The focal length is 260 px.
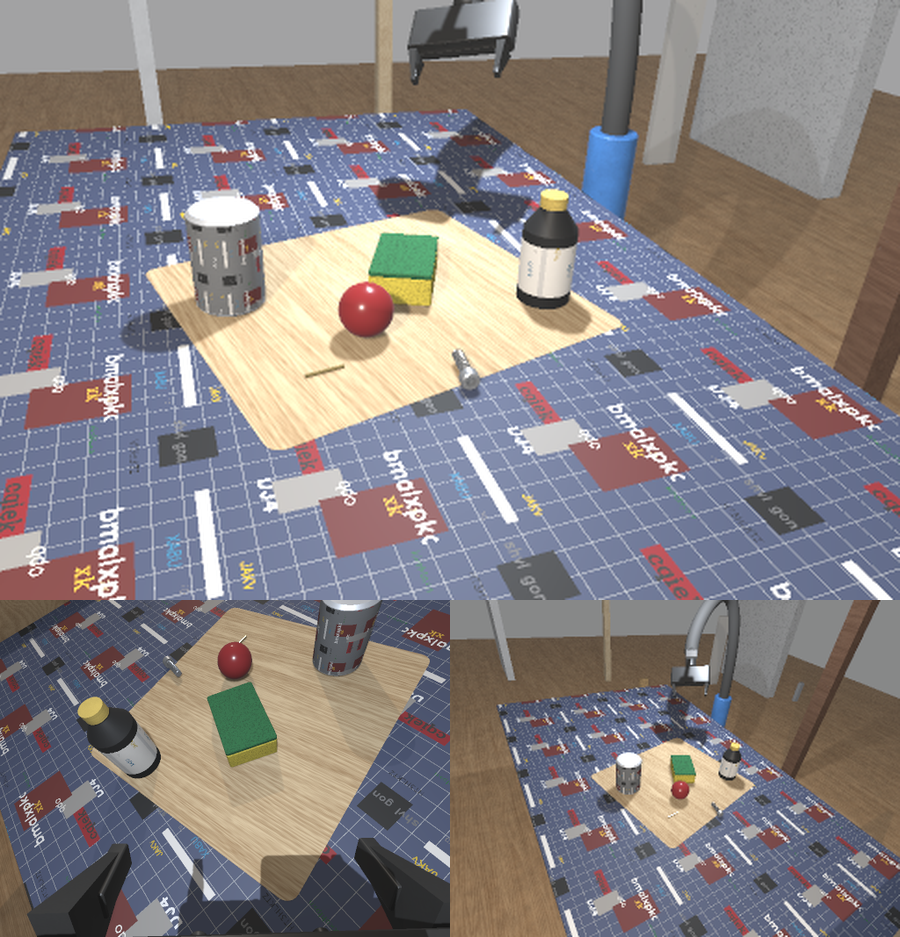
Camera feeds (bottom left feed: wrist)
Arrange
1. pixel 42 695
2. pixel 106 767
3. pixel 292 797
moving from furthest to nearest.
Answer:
pixel 42 695, pixel 106 767, pixel 292 797

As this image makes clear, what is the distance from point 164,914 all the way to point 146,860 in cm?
6.6

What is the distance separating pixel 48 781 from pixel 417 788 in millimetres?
525

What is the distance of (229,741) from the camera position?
0.336m

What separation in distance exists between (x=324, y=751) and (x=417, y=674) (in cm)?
18.7

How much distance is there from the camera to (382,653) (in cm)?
40.5

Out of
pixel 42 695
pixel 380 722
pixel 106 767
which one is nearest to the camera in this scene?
pixel 380 722

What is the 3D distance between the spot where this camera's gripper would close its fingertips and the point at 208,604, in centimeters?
59.5

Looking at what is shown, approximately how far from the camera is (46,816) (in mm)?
383

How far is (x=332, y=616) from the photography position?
0.325 m

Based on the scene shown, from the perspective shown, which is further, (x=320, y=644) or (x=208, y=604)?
(x=208, y=604)

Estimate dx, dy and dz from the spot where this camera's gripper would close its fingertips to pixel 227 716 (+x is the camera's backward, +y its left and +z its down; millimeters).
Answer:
(-236, 6, -111)

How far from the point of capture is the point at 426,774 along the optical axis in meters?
0.308

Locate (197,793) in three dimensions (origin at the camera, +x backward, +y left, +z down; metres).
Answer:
(-0.353, 0.038, 0.035)

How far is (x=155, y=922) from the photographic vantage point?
0.289 meters

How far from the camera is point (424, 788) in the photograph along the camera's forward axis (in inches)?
11.85

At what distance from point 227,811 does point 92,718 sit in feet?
0.637

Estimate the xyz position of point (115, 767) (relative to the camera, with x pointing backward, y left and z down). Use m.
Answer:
(-0.401, 0.171, -0.002)

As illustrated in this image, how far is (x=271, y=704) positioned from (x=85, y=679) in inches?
15.05

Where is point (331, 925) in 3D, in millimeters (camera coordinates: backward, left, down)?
(-258, -108, 158)

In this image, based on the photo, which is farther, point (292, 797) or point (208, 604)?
point (208, 604)

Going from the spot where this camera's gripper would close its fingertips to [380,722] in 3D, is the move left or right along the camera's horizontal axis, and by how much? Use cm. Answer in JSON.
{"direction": "right", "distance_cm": 20.3}

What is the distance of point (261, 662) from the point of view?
17.55 inches

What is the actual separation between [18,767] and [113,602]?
18.17 inches

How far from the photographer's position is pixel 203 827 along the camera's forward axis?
1.082 ft
